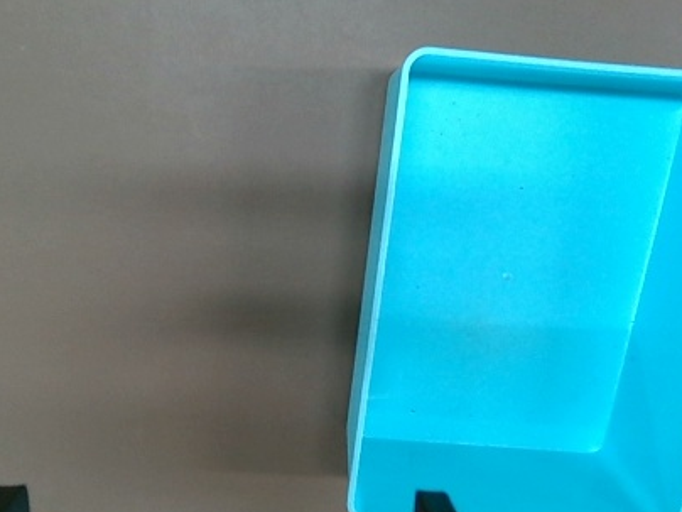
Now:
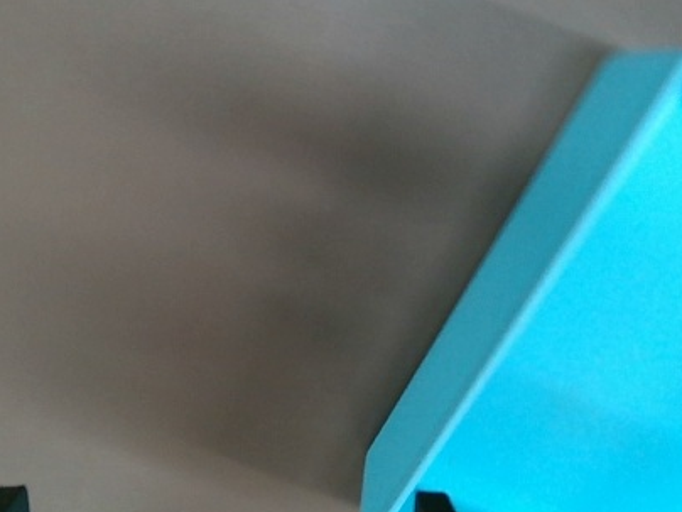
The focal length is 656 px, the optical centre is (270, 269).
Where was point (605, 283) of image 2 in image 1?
[462, 231]
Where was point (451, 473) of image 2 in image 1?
[417, 421]
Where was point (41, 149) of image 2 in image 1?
[24, 277]
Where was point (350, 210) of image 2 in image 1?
[258, 243]
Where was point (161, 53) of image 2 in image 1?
[86, 180]
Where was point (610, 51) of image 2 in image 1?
[389, 73]
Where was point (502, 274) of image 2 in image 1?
[372, 248]
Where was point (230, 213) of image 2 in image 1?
[174, 276]
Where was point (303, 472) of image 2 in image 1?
[303, 461]
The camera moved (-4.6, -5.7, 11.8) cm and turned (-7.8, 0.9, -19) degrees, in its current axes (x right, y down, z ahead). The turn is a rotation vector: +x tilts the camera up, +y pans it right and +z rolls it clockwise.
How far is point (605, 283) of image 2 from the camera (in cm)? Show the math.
Same point in image 1: (462, 231)
Lens distortion: small
Corrected for the turn = (462, 231) rotated by (7.8, -0.9, 19) degrees = (470, 206)
Parallax in x = 470 − 605 = -135 px
Pixels from centre = 470 − 270 = 200 px
Depth = (focal length × move right − pixels from centre × move ahead) ÷ parallax = (656 × (-4.6) − 200 × 11.8) ÷ (-135) = (-3017.6 − 2360) ÷ (-135) = -5377.6 ÷ (-135) = 39.8 cm
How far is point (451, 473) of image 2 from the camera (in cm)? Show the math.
Same point in image 1: (417, 421)
Lens distortion: small
Corrected for the turn = (417, 421) rotated by (7.8, -0.9, 19) degrees = (361, 367)
Parallax in y = 367 − 473 = -106 px
Pixels from centre = 367 − 269 = 98 px
Depth = (focal length × move down − pixels from centre × move ahead) ÷ parallax = (656 × (-5.7) − 98 × 11.8) ÷ (-106) = (-3739.2 − 1156.4) ÷ (-106) = -4895.6 ÷ (-106) = 46.2 cm
